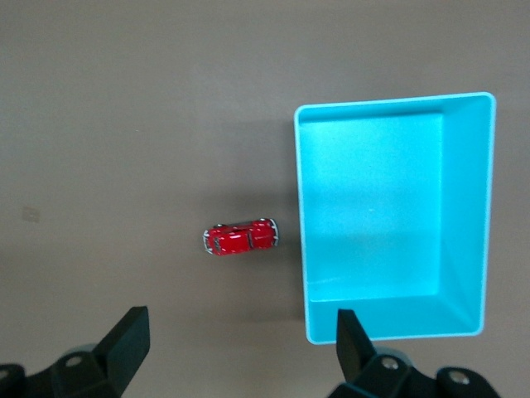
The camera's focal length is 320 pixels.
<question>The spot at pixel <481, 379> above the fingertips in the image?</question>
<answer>No.</answer>
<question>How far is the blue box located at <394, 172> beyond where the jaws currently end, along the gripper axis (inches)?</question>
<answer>I'd say 13.4 in.</answer>
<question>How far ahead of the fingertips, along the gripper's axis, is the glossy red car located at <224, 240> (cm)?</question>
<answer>The glossy red car located at <224, 240> is 31.4 cm ahead.</answer>
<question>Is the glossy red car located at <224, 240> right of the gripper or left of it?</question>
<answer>Left!</answer>
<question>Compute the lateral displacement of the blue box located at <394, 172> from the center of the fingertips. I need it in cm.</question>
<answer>Roughly 21.2 cm right for the blue box located at <394, 172>.</answer>
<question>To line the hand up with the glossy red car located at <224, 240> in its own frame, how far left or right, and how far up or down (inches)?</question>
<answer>The alignment correction needed for the glossy red car located at <224, 240> in gripper coordinates is 2.0 in left and 1.4 in down.</answer>
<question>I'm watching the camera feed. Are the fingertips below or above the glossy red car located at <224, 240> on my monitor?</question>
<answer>The fingertips appear below the glossy red car located at <224, 240> in the picture.</answer>
